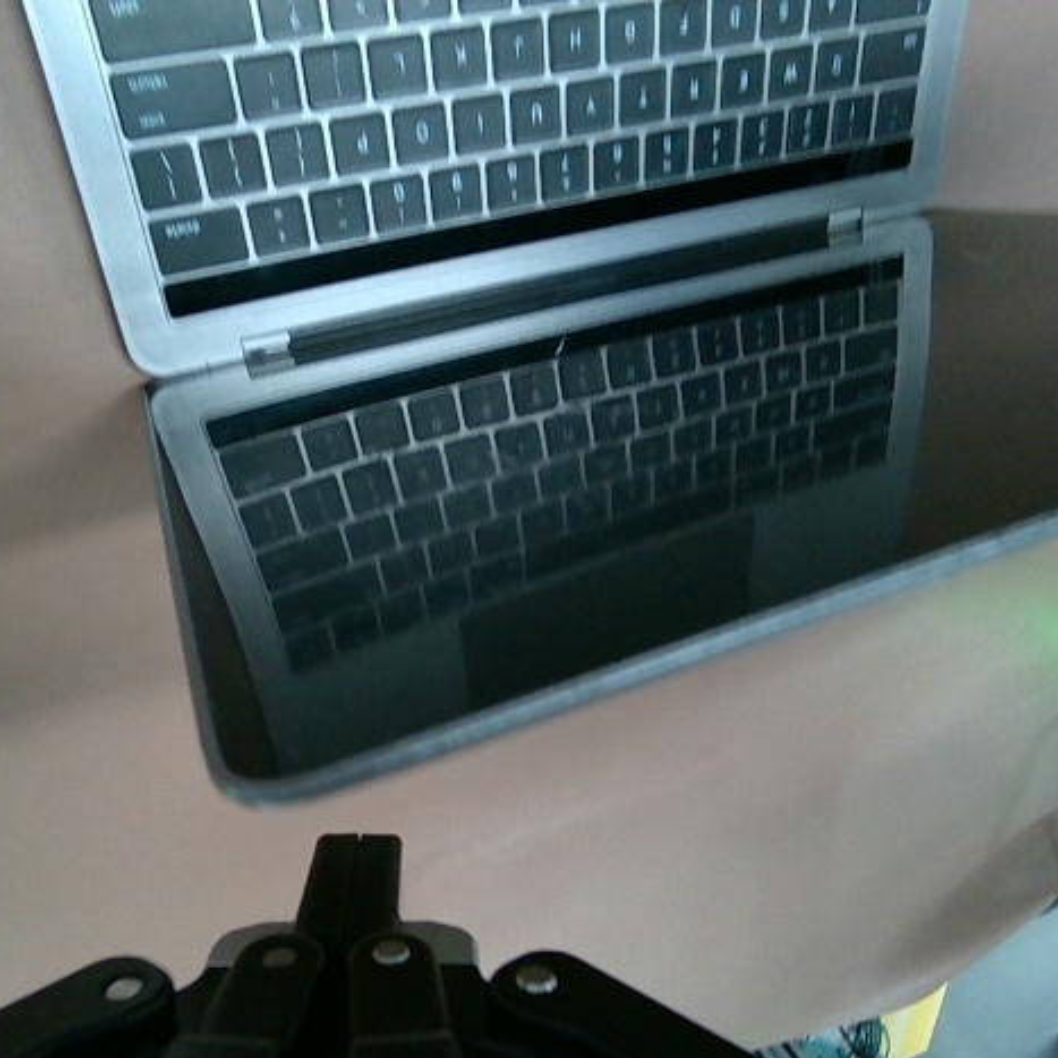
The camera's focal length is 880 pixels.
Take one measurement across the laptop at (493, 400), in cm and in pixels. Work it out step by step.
True span ≈ 20.5 cm
Edge pixels: (148, 400), (918, 400)
Span in the image = 918 - 148 = 770 px
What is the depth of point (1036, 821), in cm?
61.4
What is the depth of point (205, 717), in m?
0.13
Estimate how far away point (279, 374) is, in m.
0.27
